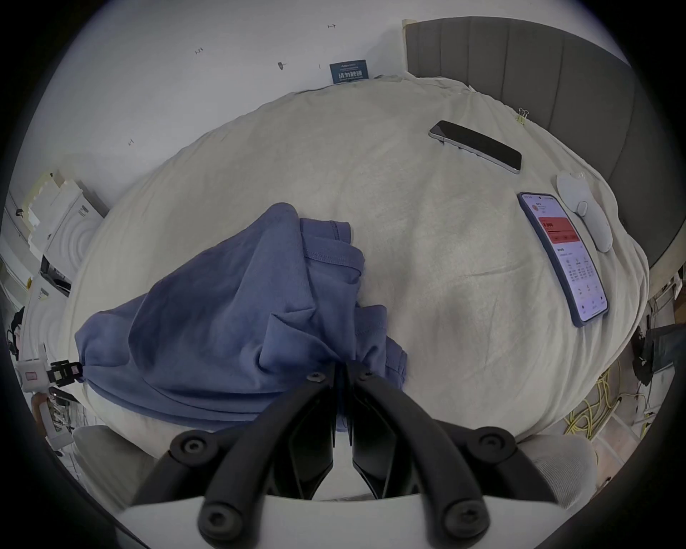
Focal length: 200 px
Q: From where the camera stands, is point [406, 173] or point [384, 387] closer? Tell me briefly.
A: Point [406, 173] and point [384, 387] differ in depth, and the closer of them is point [384, 387].
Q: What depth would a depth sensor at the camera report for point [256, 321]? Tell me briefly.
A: Seen from the camera, point [256, 321] lies at a depth of 14.4 centimeters.
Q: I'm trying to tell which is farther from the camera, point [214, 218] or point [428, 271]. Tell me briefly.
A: Of point [214, 218] and point [428, 271], the one with the larger depth is point [214, 218].
